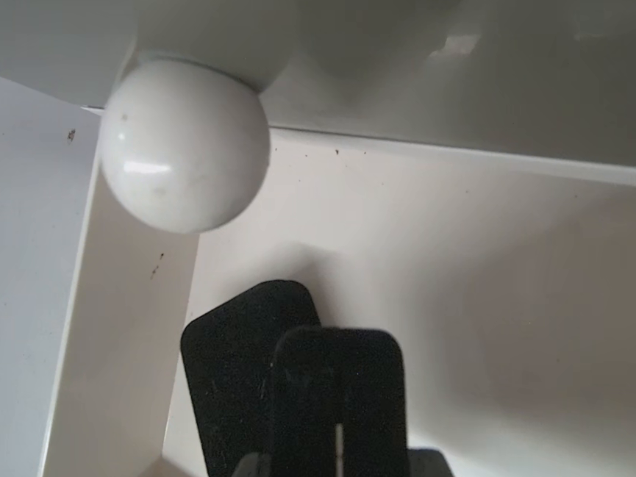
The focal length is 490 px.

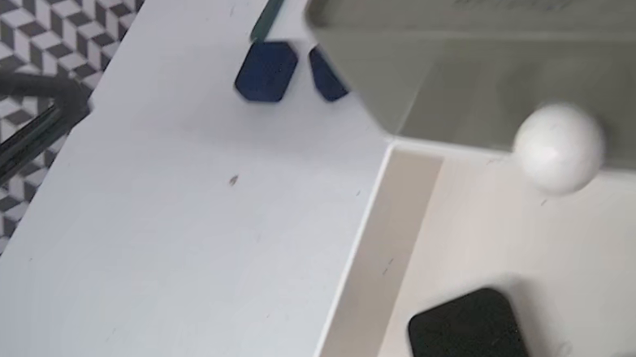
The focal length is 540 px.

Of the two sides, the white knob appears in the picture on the right.
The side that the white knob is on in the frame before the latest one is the left.
